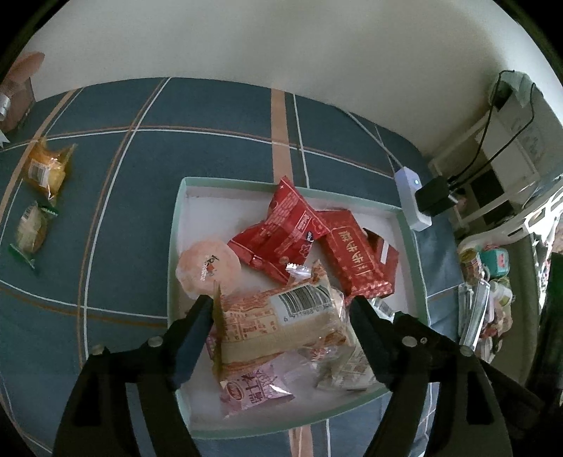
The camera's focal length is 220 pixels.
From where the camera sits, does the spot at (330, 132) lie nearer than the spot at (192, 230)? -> No.
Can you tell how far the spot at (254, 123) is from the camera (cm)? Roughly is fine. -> Roughly 28 centimeters.
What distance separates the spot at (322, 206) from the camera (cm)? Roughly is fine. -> Roughly 26 centimeters.
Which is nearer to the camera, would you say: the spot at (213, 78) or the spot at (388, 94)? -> The spot at (213, 78).
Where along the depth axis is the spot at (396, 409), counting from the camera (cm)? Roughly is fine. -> Roughly 4 centimeters.
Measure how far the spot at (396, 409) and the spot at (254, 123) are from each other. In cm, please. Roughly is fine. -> Roughly 34 centimeters.
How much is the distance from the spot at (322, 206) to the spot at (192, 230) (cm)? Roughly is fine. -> Roughly 15 centimeters.
